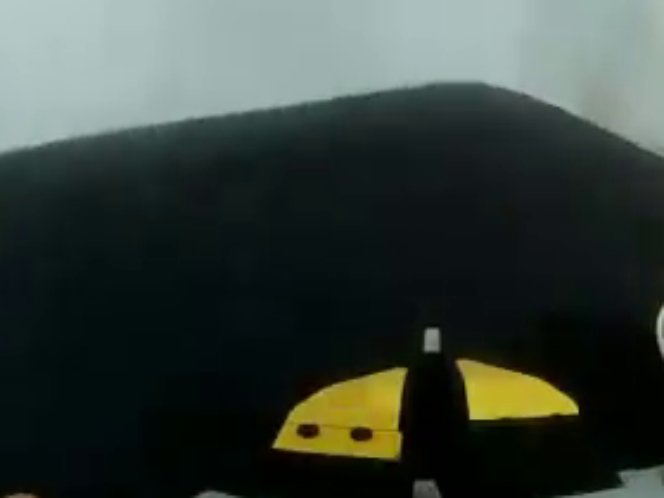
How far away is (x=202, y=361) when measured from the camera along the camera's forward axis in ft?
0.634

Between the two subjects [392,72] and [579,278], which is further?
[392,72]

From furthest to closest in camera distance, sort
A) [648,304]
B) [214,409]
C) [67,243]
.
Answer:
[67,243], [648,304], [214,409]

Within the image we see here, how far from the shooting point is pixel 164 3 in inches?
12.80

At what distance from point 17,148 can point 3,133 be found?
0.017 m

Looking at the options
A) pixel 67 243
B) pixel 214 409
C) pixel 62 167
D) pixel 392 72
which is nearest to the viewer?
pixel 214 409

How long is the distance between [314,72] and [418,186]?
16.5 centimetres

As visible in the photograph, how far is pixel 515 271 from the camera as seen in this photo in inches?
9.41

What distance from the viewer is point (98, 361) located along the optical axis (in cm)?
18.8

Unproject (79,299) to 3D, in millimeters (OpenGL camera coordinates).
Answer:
(-119, -29, -216)

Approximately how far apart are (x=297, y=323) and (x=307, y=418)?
120mm

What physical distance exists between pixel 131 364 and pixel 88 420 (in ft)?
0.105

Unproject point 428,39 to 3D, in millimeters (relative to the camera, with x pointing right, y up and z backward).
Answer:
(88, 196, -436)

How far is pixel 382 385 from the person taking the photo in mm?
104

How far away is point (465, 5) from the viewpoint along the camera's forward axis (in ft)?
1.411

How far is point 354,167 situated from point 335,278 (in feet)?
0.375

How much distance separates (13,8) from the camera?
0.910 feet

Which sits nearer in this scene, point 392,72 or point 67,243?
point 67,243

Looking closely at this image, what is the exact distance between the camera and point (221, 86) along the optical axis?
1.256 ft

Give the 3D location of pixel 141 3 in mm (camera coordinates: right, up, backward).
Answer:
(-147, 169, -318)

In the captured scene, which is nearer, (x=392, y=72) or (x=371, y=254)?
(x=371, y=254)

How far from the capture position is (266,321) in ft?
0.697

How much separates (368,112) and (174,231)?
0.699 ft
